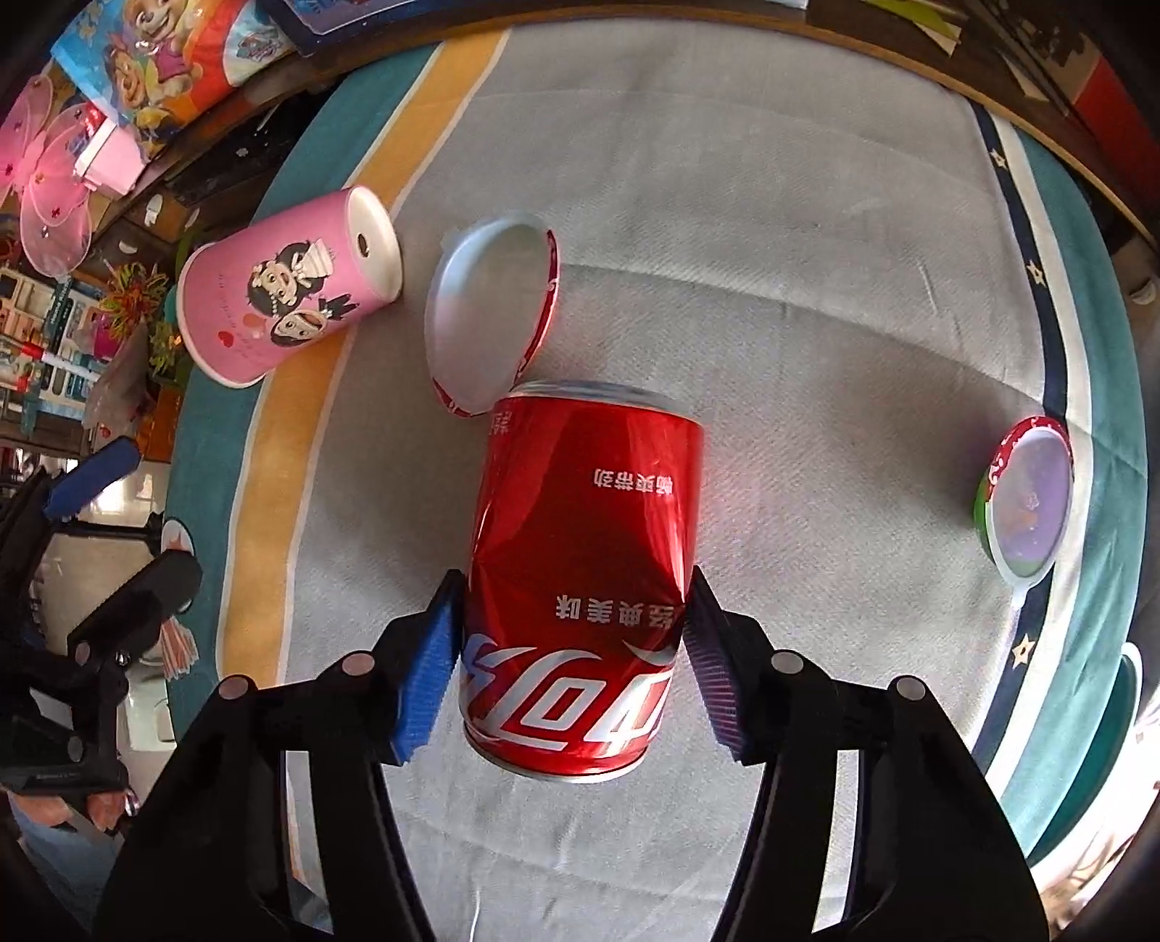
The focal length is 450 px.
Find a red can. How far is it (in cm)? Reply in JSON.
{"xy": [586, 514], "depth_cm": 9.5}
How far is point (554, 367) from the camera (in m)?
0.15
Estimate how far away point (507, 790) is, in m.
0.14
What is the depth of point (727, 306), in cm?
14.6
